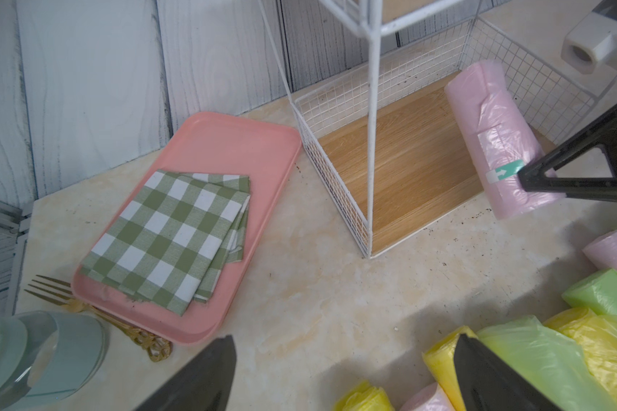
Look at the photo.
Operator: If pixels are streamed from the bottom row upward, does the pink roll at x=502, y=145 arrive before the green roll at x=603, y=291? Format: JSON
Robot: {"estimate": "no"}
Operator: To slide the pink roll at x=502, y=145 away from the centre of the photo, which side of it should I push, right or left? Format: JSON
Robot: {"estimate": "left"}
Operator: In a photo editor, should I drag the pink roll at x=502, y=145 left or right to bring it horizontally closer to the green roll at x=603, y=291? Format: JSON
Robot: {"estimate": "right"}
